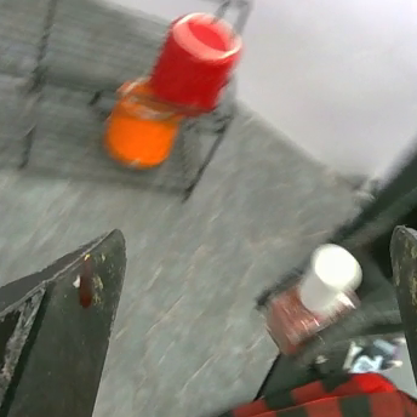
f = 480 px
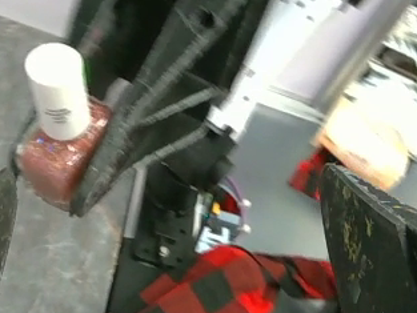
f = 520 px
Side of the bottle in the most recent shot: left.
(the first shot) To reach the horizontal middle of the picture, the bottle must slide left.
